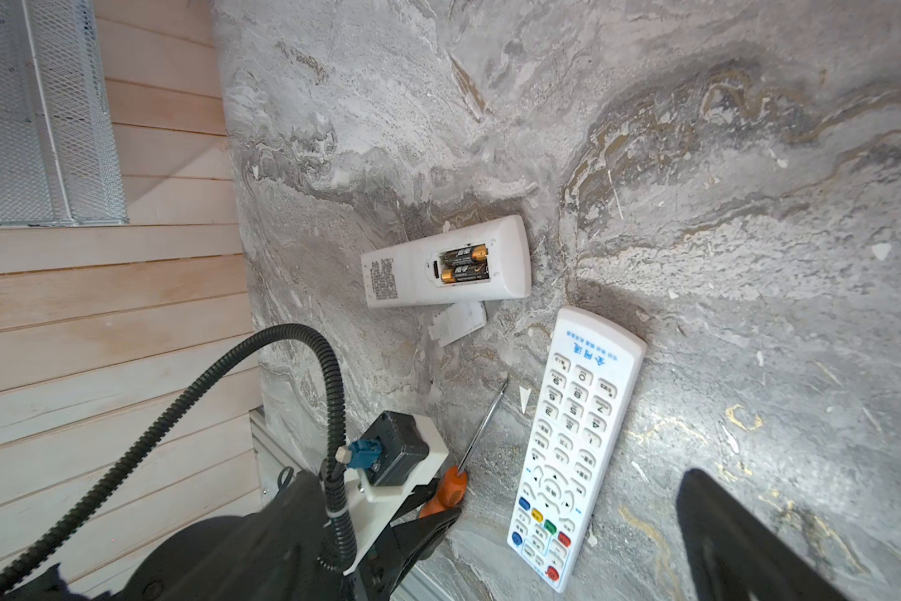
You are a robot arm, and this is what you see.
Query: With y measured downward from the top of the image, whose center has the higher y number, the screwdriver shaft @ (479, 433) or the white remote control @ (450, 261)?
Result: The screwdriver shaft.
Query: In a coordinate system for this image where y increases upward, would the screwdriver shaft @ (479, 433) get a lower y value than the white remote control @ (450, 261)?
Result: Yes.
